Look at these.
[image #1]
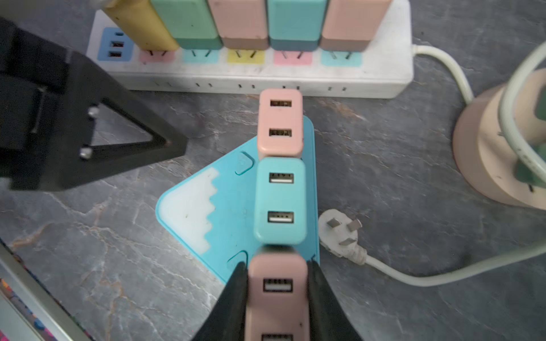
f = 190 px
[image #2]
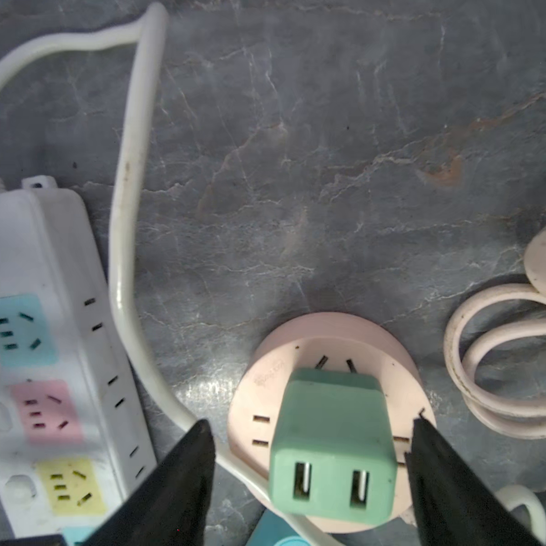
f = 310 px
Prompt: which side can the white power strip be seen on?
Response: left

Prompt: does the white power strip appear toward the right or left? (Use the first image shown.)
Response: right

